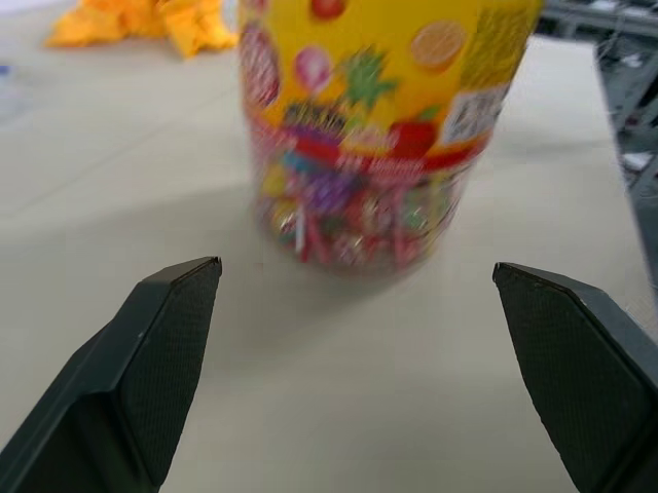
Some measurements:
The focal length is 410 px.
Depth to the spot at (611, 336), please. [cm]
Roughly 6.3 cm.
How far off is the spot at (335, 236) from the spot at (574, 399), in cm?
Around 11.9 cm, point to point.
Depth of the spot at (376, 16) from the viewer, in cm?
Roughly 11.6 cm from the viewpoint.
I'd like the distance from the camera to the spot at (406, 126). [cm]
Somewhere near 14.0 cm.
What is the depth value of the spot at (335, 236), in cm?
Its depth is about 17.7 cm.
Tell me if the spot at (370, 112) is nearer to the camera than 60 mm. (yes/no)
No
